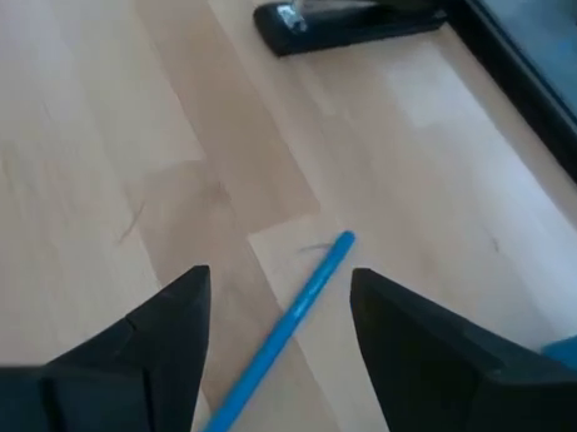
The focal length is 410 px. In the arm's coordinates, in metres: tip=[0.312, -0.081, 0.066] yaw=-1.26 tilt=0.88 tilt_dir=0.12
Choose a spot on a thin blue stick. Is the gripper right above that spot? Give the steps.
Thin blue stick: at (219, 425)
Where the gripper would land: (227, 347)
Offset right in the picture: about -0.002 m
Offset up in the picture: about -0.030 m
Picture right, in the arm's axes = (cos(yaw), sin(yaw)) = (cos(-1.26), sin(-1.26)) = (0.306, -0.952)
Picture up, in the arm's axes = (-sin(yaw), cos(yaw)) = (0.952, 0.306)
Move = offset right * picture right + offset up * picture up = -0.002 * (0.306, -0.952) + (-0.030) * (0.952, 0.306) = (-0.029, -0.007) m
New position = tip + move = (0.312, -0.081) + (-0.029, -0.007) = (0.283, -0.088) m
Distance to move = sqrt((-0.029)^2 + (-0.007)^2) = 0.030 m
Lined up (within 0.02 m)? 0.030 >= 0.02, so no
